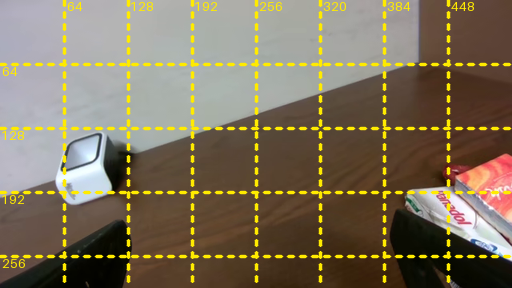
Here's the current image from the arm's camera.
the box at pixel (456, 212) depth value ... 23.8cm
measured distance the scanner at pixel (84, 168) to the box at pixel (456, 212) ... 53.3cm
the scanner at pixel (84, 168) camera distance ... 45.4cm
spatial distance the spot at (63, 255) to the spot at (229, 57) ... 52.6cm
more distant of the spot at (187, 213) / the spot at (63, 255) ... the spot at (187, 213)
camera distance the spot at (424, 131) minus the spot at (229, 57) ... -14.9cm
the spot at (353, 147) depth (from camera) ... 41.2cm
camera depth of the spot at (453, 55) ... 54.3cm
